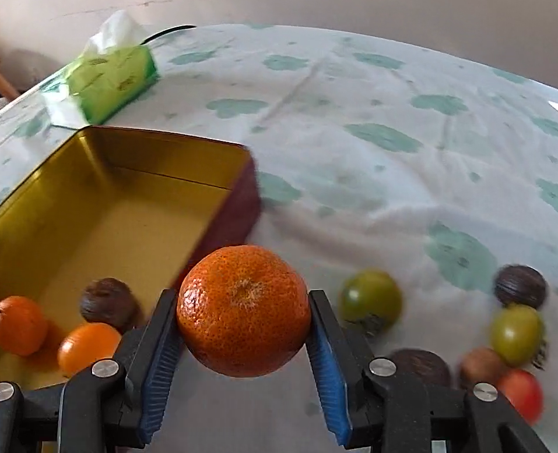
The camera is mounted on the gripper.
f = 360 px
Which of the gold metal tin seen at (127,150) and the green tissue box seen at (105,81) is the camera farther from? green tissue box
